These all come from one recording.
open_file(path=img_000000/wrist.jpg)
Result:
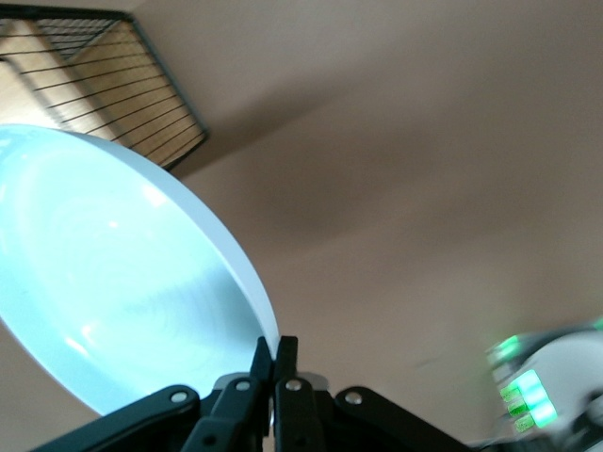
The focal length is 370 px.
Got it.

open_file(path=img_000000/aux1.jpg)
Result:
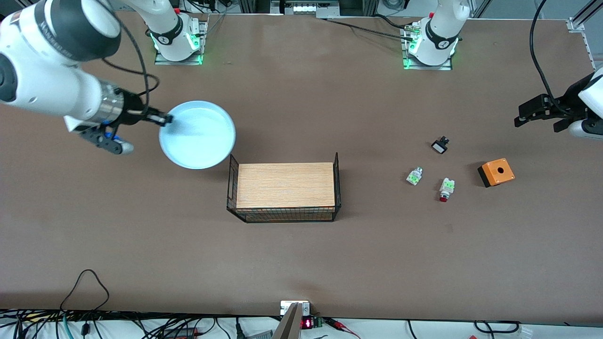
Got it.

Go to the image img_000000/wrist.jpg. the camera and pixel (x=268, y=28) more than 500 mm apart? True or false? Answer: False
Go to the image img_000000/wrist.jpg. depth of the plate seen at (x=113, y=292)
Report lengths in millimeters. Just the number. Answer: 192
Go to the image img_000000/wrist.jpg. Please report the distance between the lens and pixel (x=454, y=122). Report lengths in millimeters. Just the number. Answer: 422
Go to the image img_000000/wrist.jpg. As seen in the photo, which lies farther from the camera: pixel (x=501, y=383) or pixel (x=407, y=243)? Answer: pixel (x=501, y=383)
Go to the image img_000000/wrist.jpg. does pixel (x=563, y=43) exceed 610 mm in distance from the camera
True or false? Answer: False
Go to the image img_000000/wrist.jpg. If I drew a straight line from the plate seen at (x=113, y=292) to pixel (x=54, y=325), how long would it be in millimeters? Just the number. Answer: 53
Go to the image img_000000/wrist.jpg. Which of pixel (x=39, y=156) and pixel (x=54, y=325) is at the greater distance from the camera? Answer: pixel (x=54, y=325)
